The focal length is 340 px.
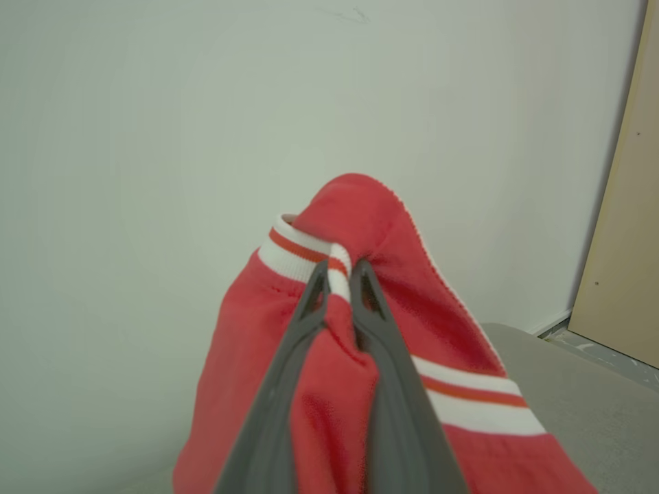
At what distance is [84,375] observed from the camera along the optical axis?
39.5 cm

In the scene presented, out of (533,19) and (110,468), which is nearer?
(110,468)

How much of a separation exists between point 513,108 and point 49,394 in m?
0.907

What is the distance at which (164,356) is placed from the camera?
0.442m

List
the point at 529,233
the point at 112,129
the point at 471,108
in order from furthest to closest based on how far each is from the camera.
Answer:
1. the point at 529,233
2. the point at 471,108
3. the point at 112,129

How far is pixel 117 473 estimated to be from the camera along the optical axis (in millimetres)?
448

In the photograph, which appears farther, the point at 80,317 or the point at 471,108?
the point at 471,108

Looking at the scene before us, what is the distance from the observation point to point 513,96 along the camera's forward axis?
69.3 cm

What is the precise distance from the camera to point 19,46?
0.289 metres

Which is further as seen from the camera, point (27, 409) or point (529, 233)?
point (529, 233)

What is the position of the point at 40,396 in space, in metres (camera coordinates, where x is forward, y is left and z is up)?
(0.375, 0.326, -0.169)

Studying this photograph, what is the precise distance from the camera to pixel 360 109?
503 millimetres

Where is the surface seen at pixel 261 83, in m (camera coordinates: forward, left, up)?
(0.415, 0.086, 0.205)

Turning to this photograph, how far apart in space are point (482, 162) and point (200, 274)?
588mm

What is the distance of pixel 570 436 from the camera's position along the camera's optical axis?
40.7 centimetres

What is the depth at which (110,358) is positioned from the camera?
1.333ft

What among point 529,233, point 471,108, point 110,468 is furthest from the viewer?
point 529,233

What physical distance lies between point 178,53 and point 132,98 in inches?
2.75

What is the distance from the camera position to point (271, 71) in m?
0.418

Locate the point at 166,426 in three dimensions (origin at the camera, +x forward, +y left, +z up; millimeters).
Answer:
(470, 225, -248)

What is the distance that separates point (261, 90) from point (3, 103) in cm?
25.5

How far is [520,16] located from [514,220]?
1.439 ft

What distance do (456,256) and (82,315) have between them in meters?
0.653
